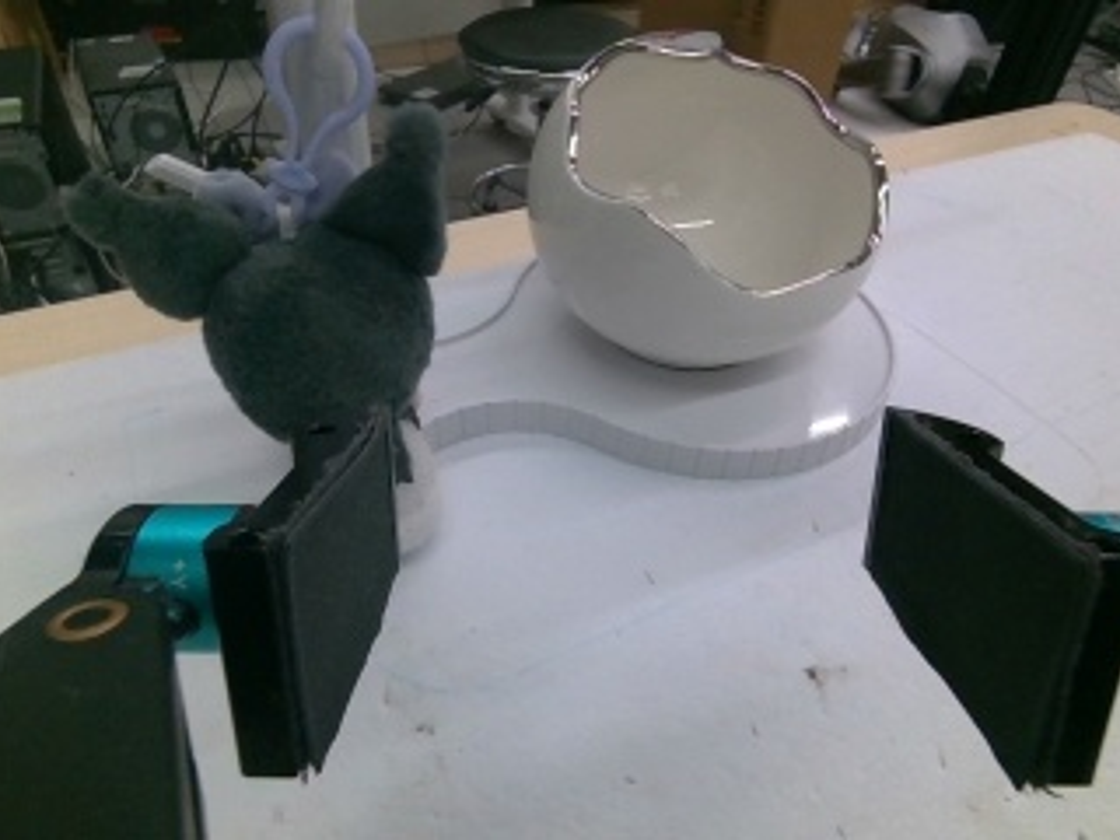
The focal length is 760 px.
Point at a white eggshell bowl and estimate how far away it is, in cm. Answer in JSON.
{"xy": [712, 194], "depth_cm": 33.5}
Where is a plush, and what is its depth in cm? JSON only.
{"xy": [309, 302], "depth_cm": 19.4}
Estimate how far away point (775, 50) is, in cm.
203.6
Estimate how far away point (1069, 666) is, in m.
0.070
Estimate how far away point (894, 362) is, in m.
0.315
